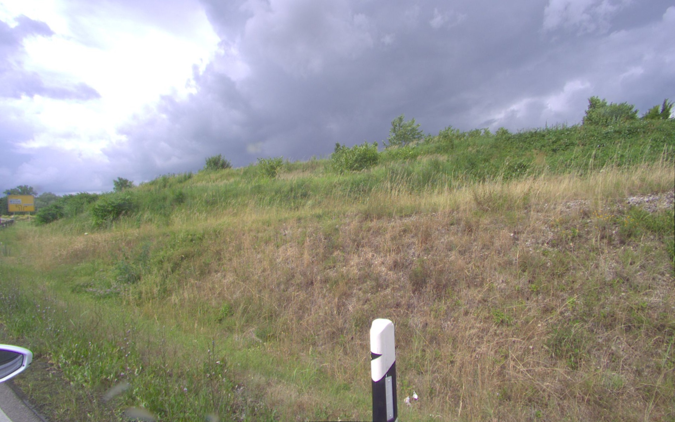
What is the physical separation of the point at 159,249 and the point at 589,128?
21.4 m

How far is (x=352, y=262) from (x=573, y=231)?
3.72 meters

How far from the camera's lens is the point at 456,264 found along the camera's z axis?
225 inches

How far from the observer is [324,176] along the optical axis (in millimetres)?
20961

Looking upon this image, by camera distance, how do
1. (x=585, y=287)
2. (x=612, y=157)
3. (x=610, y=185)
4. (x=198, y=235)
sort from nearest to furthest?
(x=585, y=287) < (x=610, y=185) < (x=198, y=235) < (x=612, y=157)

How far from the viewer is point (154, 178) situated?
41360 mm

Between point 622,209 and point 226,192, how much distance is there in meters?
19.3

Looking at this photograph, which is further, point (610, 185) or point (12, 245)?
point (12, 245)

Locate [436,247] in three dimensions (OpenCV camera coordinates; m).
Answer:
(1.80, 0.53, 6.32)

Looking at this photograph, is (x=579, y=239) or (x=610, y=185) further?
(x=610, y=185)

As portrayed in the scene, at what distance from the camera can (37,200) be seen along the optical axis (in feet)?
240

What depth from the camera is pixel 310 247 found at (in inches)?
299

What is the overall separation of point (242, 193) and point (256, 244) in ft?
38.5

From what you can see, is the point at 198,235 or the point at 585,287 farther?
the point at 198,235

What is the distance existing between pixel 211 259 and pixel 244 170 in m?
23.0

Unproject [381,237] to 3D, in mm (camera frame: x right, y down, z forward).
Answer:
(919, 398, 7176)

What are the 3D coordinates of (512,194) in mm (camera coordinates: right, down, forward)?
(3738, -475, 7381)

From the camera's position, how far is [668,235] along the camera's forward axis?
15.5 feet

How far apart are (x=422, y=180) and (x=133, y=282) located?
1132 centimetres

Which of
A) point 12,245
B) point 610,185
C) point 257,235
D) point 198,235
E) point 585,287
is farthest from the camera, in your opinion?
point 12,245

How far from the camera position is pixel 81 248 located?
507 inches

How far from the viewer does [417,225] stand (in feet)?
22.9

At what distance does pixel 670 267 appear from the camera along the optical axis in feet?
14.5
